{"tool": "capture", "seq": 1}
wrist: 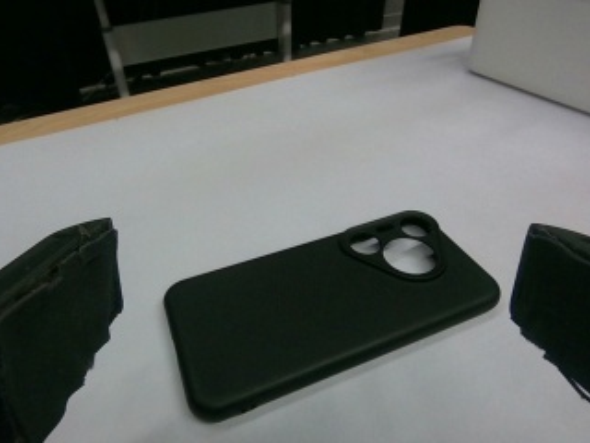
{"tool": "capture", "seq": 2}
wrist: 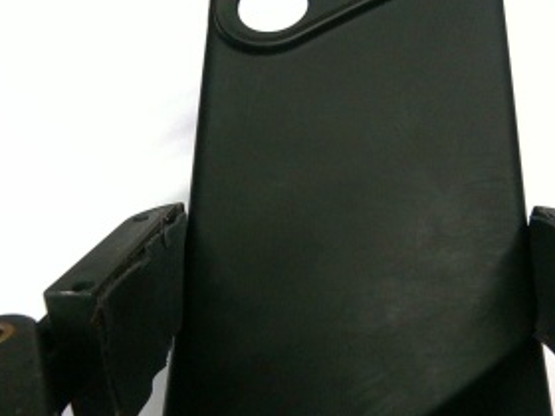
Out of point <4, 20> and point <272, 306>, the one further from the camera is point <4, 20>.
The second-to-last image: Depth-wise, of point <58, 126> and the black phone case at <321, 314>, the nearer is the black phone case at <321, 314>.
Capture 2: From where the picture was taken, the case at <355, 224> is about 3.3 inches away.
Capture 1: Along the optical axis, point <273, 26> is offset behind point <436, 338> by 63.2 inches.
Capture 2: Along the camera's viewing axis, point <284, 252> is 3.3 inches out.
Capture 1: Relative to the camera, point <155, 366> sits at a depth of 7.3 inches.
